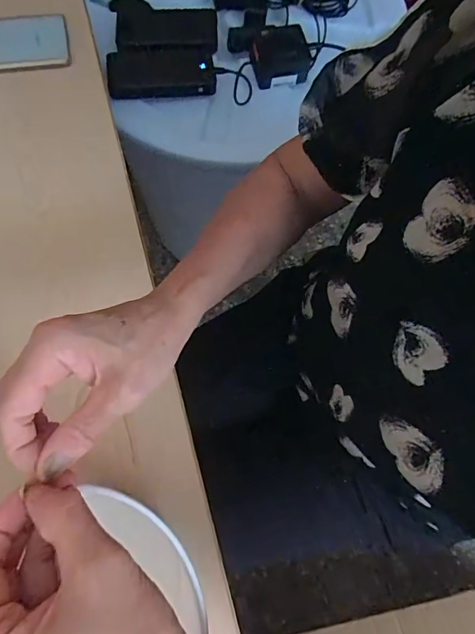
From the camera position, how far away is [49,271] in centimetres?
45.5

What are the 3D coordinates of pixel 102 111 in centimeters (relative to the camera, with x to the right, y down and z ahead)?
(-16.8, -25.7, 51.1)

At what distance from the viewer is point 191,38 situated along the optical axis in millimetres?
651

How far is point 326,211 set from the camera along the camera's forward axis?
42.0cm

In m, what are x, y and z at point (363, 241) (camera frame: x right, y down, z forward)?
(0.095, -0.058, 0.320)

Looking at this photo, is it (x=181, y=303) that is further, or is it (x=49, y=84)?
(x=49, y=84)

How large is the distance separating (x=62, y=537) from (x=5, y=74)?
1.709 feet

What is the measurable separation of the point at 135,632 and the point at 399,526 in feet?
1.11

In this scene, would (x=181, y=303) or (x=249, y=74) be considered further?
(x=249, y=74)

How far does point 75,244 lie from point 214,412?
244mm

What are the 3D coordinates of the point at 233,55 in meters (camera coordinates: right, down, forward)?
(-0.007, -0.421, 0.659)

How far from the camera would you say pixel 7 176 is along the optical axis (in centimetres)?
46.1

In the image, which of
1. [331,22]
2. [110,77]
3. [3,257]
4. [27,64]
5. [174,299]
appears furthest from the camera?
[331,22]

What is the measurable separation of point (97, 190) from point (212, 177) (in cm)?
18.9

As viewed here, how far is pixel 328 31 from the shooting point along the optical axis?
669 mm

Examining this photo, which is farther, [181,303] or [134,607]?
[181,303]

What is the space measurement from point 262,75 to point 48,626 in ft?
2.19

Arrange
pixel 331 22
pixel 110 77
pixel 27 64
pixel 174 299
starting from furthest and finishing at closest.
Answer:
pixel 331 22
pixel 110 77
pixel 27 64
pixel 174 299

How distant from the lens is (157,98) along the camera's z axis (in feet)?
2.00

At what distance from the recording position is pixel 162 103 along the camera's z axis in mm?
609

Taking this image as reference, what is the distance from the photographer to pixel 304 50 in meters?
0.63

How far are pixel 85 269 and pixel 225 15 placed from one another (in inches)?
20.02

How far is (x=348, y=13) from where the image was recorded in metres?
0.68
